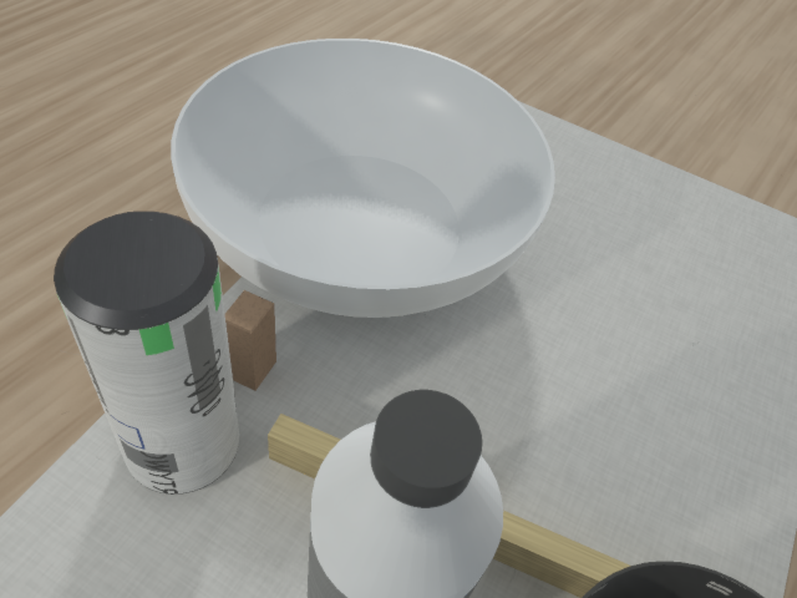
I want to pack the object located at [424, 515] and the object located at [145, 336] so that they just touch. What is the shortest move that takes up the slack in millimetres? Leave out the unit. 59
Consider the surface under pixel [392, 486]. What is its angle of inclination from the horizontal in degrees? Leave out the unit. 88
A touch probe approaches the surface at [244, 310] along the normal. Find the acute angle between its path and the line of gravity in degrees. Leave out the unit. 0
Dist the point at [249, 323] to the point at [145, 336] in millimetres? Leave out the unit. 99
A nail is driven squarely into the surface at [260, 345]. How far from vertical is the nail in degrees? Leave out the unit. 90
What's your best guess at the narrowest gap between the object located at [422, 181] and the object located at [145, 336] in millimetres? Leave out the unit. 43
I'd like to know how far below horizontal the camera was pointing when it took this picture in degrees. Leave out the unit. 50
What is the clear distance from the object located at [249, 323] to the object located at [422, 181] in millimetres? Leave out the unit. 8
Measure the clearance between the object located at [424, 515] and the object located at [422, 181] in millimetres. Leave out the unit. 87
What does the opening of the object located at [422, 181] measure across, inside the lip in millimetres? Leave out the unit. 207
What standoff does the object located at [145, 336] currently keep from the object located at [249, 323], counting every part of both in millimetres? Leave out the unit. 15
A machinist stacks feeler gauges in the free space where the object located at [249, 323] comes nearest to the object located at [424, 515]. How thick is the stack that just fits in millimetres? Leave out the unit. 88
